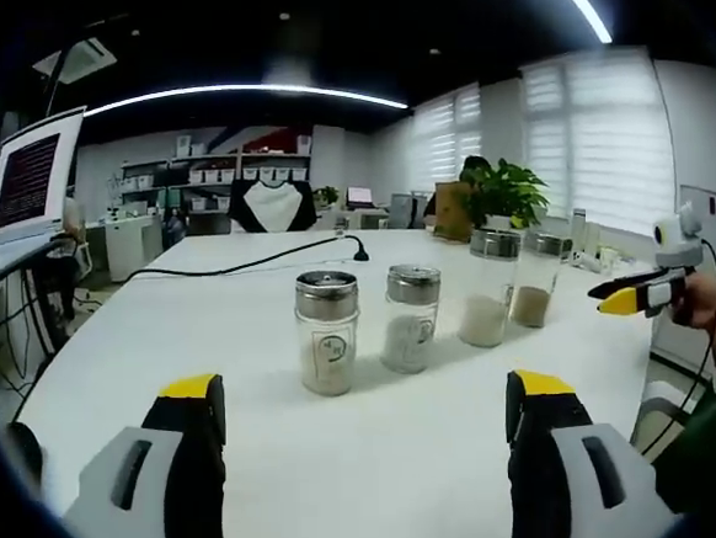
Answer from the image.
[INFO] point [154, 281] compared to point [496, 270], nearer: Point [496, 270]
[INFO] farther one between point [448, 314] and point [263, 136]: Point [263, 136]
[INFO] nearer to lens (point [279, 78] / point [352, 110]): Point [279, 78]
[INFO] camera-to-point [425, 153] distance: 3.72m
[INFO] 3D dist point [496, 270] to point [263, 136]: 5.27m
